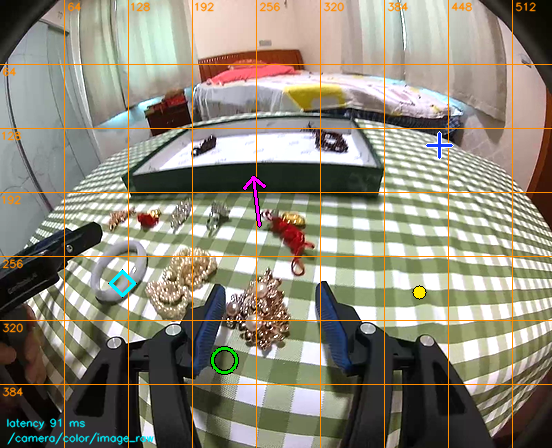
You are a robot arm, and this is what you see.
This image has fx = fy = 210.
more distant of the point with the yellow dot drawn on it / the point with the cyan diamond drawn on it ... the point with the cyan diamond drawn on it
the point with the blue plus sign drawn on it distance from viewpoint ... 0.315 m
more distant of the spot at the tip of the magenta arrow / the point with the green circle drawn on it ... the spot at the tip of the magenta arrow
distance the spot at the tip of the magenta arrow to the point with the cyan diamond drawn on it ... 0.160 m
